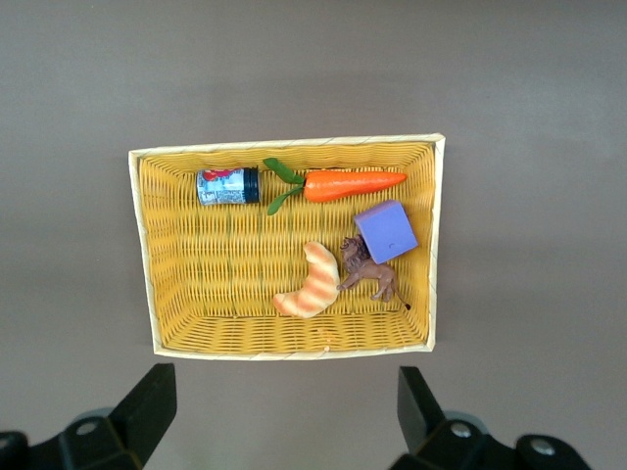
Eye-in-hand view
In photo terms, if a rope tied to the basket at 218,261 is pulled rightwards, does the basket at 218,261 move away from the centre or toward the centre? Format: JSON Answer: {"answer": "toward the centre"}
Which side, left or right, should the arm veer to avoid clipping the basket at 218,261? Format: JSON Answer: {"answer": "right"}
